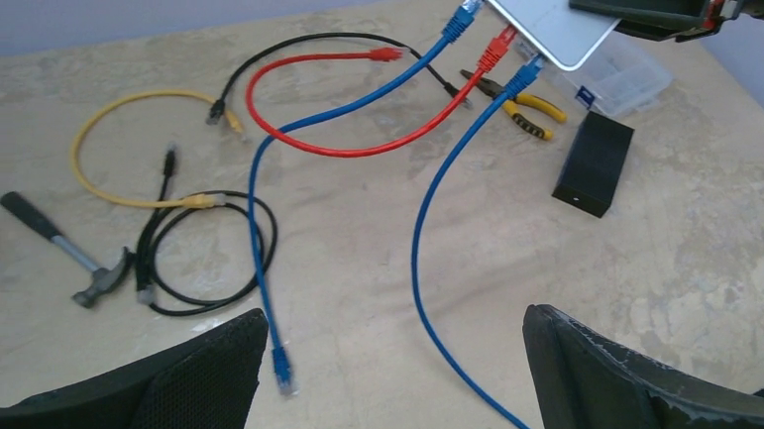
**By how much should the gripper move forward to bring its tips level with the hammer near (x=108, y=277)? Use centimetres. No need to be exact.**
16

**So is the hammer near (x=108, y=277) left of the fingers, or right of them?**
left

